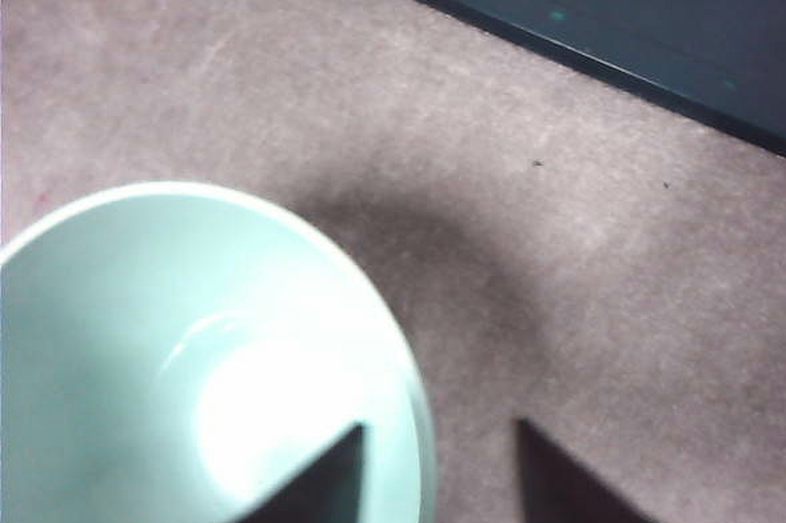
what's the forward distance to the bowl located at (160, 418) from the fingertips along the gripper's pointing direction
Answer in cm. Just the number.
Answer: 4.7
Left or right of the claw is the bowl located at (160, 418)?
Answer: left
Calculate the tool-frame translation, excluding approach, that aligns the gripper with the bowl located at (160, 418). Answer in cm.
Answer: left 8.1 / down 2.4
